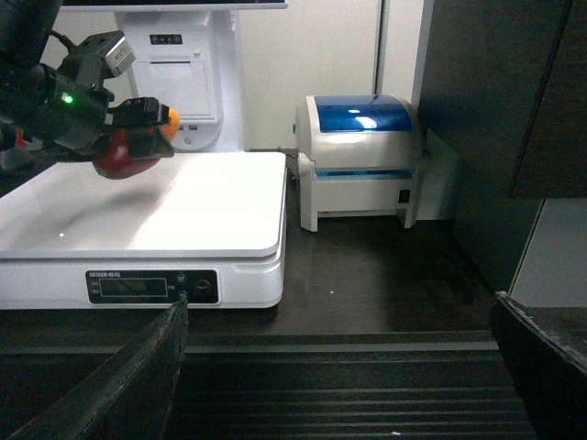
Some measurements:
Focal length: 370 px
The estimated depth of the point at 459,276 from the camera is eighteen inches.
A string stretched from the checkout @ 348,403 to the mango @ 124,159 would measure fourteen inches.
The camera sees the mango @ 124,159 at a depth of fourteen inches.
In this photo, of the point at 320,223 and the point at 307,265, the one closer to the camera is the point at 307,265.
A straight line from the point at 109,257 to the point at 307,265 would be nine inches long.
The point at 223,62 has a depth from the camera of twenty-three inches.
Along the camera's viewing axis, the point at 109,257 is fourteen inches out.
